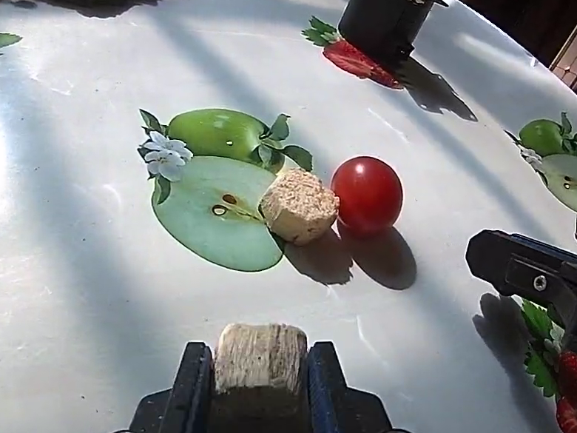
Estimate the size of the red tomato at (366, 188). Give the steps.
Physical span ≈ 3.1 cm
Opposite edges: (358, 156), (379, 235)
Apparent span = √((379 - 358)² + (235 - 156)²) = 82 px
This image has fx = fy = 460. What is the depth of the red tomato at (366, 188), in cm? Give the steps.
Distance = focal length × physical span / apparent span = 460 × 3.1 / 82 = 17.4 cm
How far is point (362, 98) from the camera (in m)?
0.26
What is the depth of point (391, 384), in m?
0.14
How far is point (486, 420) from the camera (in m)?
0.14
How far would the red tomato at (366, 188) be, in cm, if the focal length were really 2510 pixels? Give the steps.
Distance = focal length × physical span / apparent span = 2510 × 3.1 / 82 = 94.9 cm
